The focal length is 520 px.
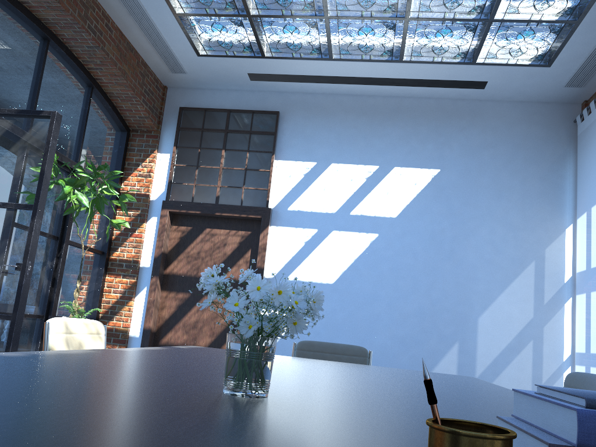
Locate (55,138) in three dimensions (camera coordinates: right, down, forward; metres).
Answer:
(-1.88, -0.82, 4.00)

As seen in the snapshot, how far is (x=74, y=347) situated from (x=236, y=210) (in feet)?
13.0

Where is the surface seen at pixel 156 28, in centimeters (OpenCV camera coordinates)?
(-150, -230, 549)

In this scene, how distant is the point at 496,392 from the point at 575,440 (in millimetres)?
1611

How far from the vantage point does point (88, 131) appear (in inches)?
234

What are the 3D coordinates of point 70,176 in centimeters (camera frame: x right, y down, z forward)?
(-248, -73, 561)

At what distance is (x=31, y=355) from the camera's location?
5.34 feet

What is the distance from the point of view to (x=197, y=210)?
643cm

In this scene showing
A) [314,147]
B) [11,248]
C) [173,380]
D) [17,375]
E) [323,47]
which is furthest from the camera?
[314,147]

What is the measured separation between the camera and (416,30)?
5.10 meters

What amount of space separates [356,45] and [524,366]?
3956 mm

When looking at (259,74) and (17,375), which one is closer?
(17,375)

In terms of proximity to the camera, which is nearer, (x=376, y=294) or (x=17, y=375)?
(x=17, y=375)

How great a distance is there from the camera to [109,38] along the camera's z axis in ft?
17.7

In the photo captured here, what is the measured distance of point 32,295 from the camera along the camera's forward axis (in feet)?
17.1

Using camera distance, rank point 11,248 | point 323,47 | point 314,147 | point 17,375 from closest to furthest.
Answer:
1. point 17,375
2. point 11,248
3. point 323,47
4. point 314,147

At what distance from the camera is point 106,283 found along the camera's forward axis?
21.1 feet

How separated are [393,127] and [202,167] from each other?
2.45 meters

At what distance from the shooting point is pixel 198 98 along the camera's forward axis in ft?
22.3

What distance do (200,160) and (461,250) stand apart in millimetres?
3401

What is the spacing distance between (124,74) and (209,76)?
110 centimetres

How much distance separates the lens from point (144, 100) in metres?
6.31
